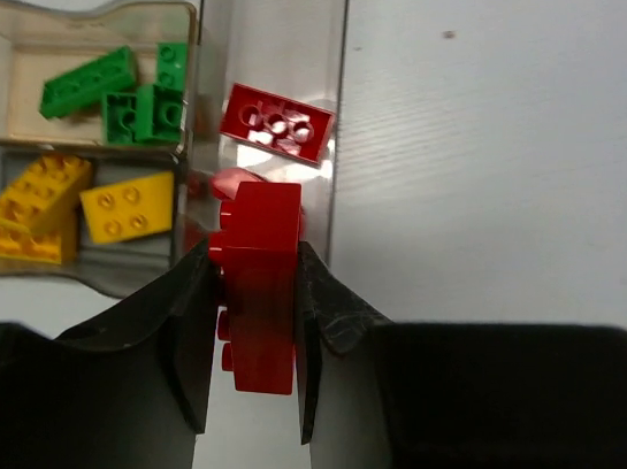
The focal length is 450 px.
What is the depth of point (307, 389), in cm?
7.9
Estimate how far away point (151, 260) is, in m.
0.302
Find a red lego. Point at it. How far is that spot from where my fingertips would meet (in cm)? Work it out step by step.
Where the fingertips would meet: at (256, 251), depth ≈ 14.9 cm
Red lego: at (273, 122), depth ≈ 27.1 cm
Forward = object depth - fingertip depth = 27.1 - 14.9 = 12.2 cm
Right of the fingertips ≈ 0.5 cm
Down from the fingertips ≈ -6.4 cm
Distance = sqrt(forward^2 + right^2 + down^2) = sqrt(12.2^2 + 0.5^2 + (-6.4)^2) = 13.8 cm
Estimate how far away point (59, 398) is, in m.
0.044
